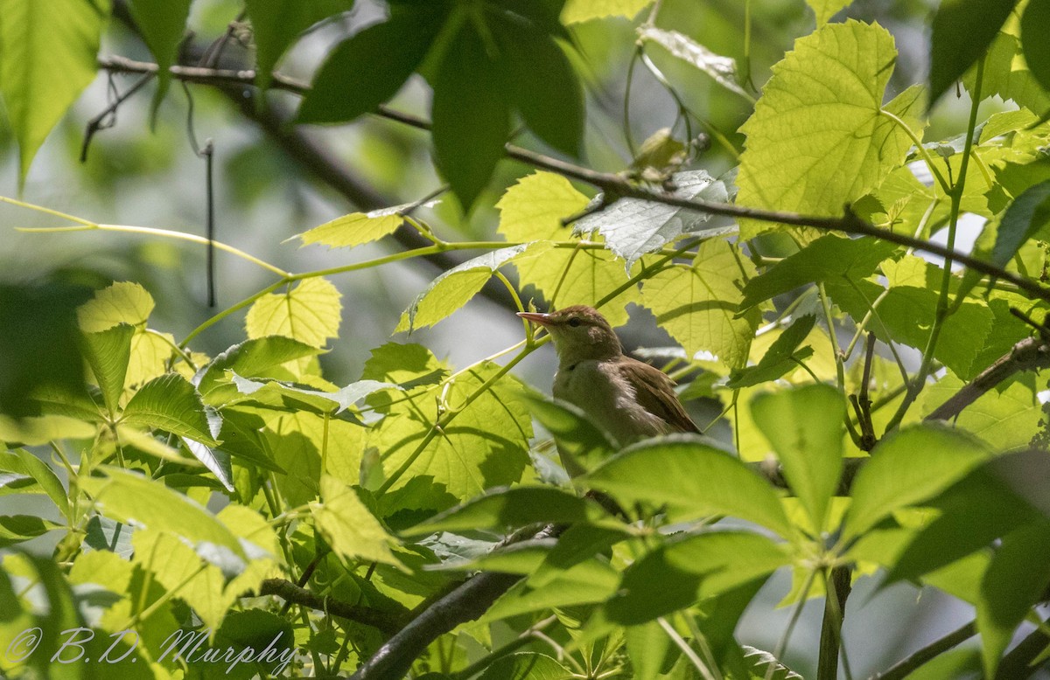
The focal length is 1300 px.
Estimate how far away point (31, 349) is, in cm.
31.4
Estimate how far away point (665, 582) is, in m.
0.343
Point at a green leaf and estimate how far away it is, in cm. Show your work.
Position in the image: (825, 125)
Edge pixels: (752, 236), (884, 29)
Span in the image = √((884 − 752)² + (236 − 29)²) = 246 px
Physical span ≈ 8.4 cm
Depth = focal length × physical span ÷ span in the image = 1300 × 8.4 ÷ 246 = 44.4 cm
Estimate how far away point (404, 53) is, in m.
0.333
